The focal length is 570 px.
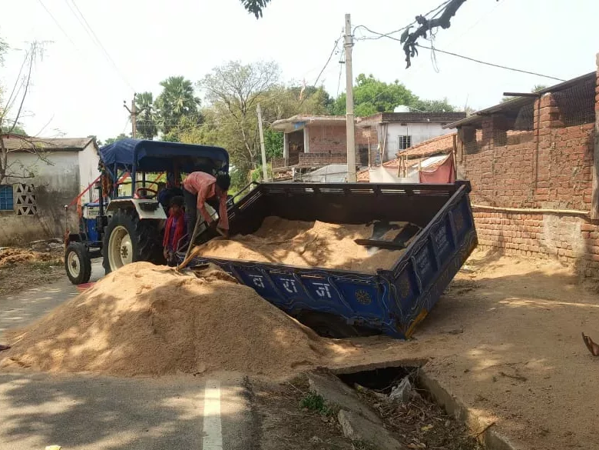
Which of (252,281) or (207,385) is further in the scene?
(252,281)

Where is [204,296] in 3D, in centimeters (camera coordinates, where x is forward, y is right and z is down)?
(564, -95, 71)

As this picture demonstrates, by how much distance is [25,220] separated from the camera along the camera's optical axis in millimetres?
17684

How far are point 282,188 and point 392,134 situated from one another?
28.2m

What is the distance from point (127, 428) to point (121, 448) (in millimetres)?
322

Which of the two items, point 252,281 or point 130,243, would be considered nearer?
point 252,281

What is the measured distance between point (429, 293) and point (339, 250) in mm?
1492

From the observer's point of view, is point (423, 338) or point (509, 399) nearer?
point (509, 399)

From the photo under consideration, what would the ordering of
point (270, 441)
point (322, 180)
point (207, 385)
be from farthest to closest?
point (322, 180)
point (207, 385)
point (270, 441)

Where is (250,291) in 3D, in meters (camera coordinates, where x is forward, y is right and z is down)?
(5.93, -0.51, 0.69)

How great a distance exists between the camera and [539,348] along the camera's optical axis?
497 cm

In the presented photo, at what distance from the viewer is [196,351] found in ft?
16.6

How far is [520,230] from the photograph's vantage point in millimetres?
9670

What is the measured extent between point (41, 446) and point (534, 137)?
844cm

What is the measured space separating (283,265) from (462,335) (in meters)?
1.91

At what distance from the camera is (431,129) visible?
119 feet

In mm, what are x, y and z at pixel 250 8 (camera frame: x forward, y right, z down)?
(5819, -502, -2215)

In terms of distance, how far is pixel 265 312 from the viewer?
18.4 feet

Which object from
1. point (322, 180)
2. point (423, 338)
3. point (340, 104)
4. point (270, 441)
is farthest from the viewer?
point (340, 104)

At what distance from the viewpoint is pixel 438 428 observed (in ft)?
13.8

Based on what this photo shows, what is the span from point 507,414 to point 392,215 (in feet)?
13.0

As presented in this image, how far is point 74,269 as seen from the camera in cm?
1048

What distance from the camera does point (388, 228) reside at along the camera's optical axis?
738 cm
